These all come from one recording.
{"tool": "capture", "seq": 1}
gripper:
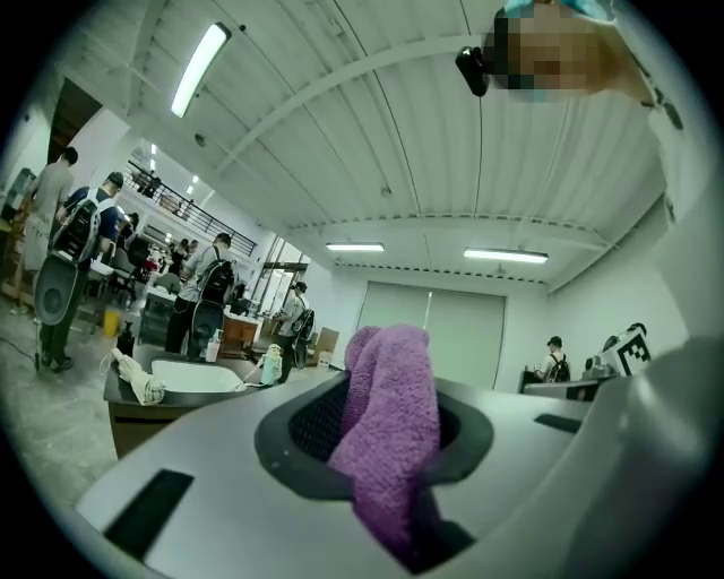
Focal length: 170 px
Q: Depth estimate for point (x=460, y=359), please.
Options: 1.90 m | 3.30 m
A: 3.30 m
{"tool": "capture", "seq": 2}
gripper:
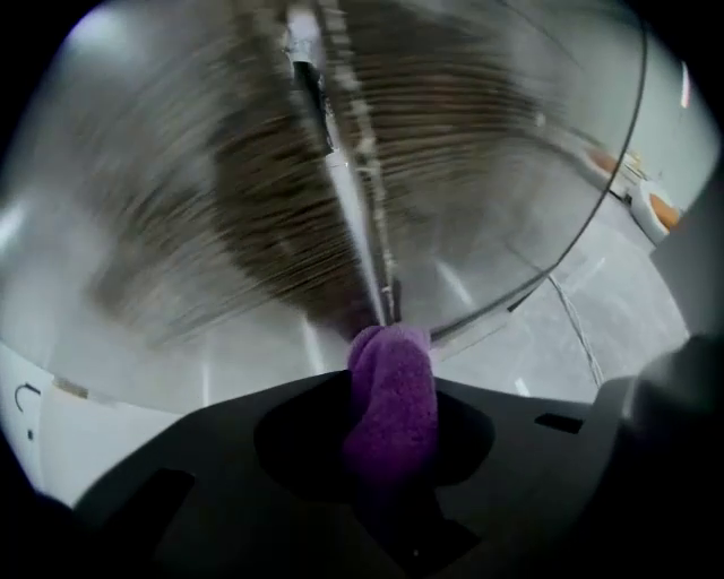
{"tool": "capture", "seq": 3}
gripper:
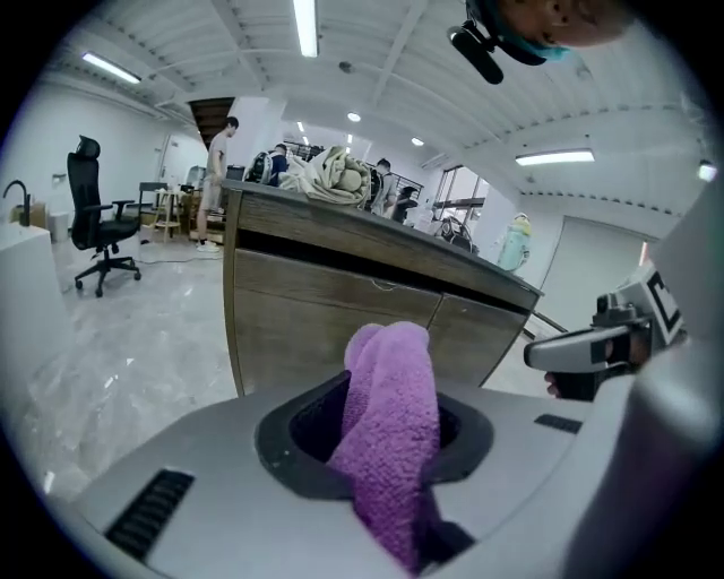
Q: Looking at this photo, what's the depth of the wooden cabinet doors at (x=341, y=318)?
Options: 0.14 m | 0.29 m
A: 0.29 m
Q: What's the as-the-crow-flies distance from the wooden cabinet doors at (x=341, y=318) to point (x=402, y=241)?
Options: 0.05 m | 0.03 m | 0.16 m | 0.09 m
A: 0.16 m
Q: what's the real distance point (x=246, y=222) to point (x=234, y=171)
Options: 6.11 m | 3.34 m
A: 3.34 m
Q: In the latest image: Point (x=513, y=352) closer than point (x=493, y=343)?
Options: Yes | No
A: No
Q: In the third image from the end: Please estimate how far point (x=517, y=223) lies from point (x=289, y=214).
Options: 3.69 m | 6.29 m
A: 3.69 m
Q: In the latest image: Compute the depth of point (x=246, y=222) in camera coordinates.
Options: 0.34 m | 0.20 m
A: 0.20 m
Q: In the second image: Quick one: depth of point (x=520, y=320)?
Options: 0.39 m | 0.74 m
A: 0.39 m
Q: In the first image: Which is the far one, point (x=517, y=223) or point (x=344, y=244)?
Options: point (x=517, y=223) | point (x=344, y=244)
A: point (x=344, y=244)
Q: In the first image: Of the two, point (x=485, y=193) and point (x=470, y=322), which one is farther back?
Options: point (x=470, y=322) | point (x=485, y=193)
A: point (x=470, y=322)
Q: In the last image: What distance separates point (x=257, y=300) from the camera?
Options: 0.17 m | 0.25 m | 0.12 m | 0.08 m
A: 0.25 m
